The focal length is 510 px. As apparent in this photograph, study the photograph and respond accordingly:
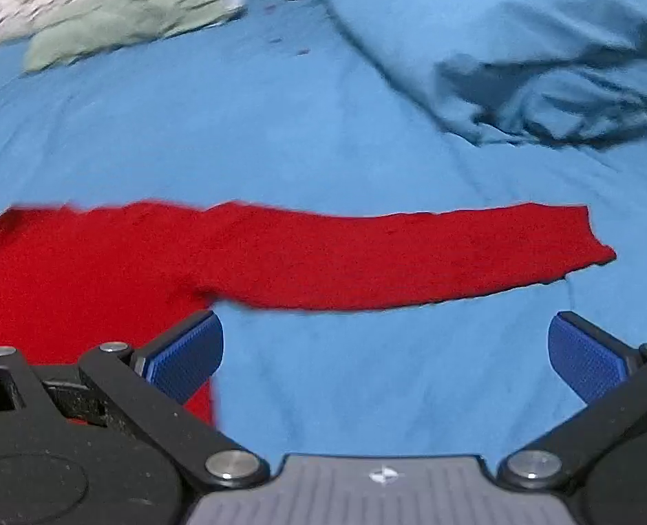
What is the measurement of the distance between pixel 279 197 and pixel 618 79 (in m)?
0.46

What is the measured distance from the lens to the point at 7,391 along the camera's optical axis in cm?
8.4

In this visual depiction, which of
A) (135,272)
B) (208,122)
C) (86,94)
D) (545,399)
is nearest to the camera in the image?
(545,399)

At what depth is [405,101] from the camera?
2.545 ft

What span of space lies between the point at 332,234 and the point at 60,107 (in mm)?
902

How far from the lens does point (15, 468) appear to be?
5.7 cm

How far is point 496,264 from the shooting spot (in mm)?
470

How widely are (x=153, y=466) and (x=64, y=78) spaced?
4.920 ft

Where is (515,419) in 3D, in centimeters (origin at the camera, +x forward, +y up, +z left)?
(34.6, -11.6, -13.6)

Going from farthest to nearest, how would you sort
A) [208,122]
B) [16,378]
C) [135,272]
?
[208,122] > [135,272] > [16,378]

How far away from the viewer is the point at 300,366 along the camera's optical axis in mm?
421

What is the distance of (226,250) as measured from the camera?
0.55 meters

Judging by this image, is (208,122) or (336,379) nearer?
(336,379)

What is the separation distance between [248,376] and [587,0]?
584mm

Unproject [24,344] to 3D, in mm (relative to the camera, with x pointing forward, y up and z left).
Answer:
(472, -90, 313)

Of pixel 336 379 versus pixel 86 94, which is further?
pixel 86 94

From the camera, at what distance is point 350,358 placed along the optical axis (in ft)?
1.37

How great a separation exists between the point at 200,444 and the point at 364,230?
0.48m

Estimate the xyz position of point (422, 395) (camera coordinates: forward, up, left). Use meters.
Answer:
(0.380, -0.102, -0.073)

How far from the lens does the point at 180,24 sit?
1.37 metres

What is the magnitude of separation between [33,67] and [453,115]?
1.37 meters

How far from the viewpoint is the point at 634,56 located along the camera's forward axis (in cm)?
55.0

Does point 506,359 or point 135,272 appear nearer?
point 506,359
